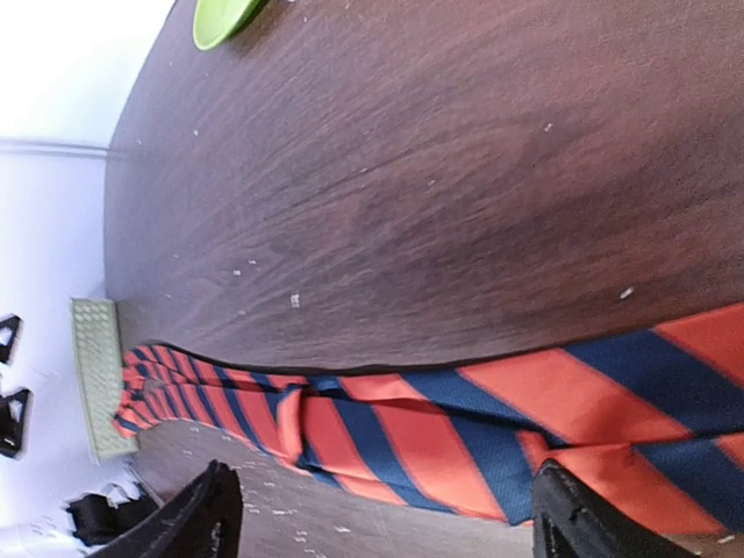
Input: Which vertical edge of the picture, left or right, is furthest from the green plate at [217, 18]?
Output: right
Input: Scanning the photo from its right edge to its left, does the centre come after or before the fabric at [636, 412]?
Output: after
